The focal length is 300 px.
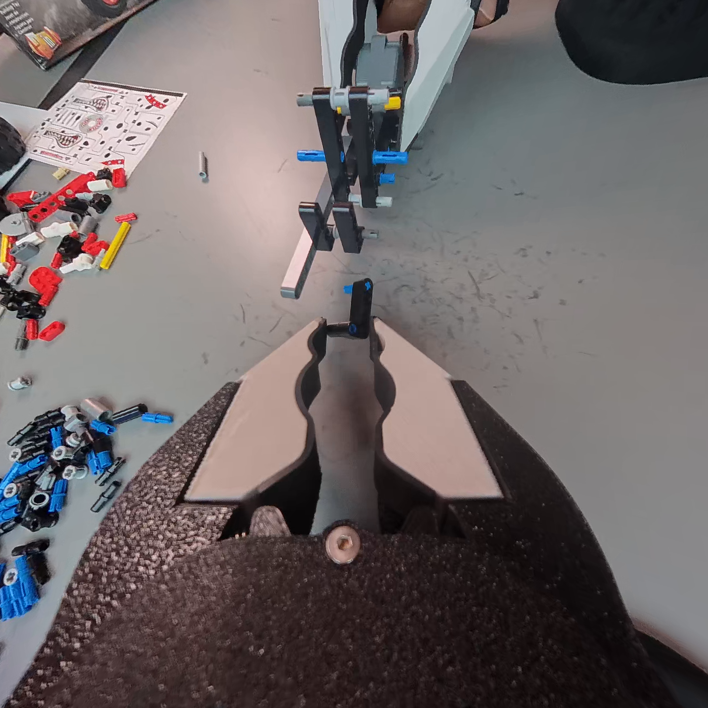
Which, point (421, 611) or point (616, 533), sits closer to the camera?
point (421, 611)

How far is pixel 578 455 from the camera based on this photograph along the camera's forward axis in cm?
13.8

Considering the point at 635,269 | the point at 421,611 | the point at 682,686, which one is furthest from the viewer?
the point at 635,269

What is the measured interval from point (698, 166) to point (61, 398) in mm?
412

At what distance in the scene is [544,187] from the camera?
7.34 inches

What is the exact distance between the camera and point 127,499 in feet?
0.223

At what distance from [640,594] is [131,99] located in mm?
492

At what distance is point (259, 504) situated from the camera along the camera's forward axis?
0.063 meters

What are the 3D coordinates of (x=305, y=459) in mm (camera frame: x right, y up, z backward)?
(-11, -25, -71)

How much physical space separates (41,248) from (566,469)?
0.380 m

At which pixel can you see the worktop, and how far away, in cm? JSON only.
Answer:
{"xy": [536, 268], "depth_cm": 17.0}

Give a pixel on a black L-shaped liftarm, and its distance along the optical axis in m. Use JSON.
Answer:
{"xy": [360, 308], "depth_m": 0.147}

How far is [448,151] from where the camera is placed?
0.678 feet

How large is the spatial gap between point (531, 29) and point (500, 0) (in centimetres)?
12.8

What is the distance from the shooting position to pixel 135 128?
0.265 metres

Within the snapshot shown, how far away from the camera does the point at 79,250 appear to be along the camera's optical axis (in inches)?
8.72

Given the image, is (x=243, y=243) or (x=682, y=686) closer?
(x=682, y=686)

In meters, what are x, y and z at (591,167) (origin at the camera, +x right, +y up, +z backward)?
(0.149, 0.117, -0.186)

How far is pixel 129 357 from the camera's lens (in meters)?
0.189
